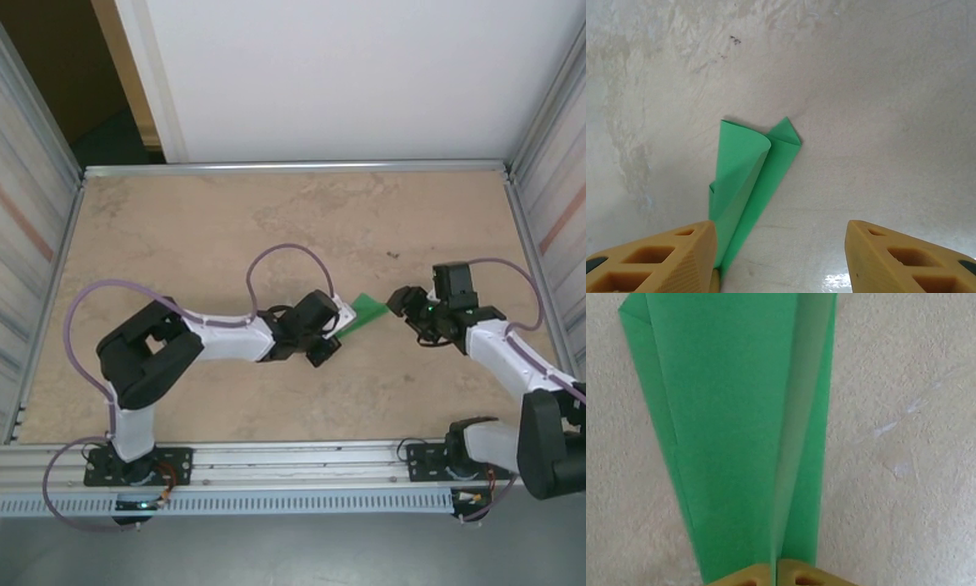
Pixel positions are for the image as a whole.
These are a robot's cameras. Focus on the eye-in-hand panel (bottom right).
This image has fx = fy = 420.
The arm's lateral step to align the jaws with the paper plane @ (737, 366) is 9 mm left.
The paper plane @ (737, 366) lies ahead of the gripper tips, along the gripper axis, by 33 mm.
In this camera frame, the fingers aim at the paper plane @ (737, 366) once they move up.
